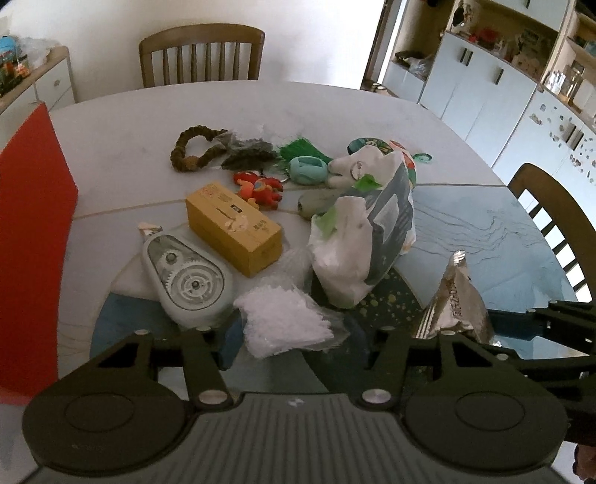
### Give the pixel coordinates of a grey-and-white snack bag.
column 368, row 238

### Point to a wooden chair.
column 201, row 56

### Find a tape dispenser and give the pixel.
column 186, row 279

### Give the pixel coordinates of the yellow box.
column 232, row 227

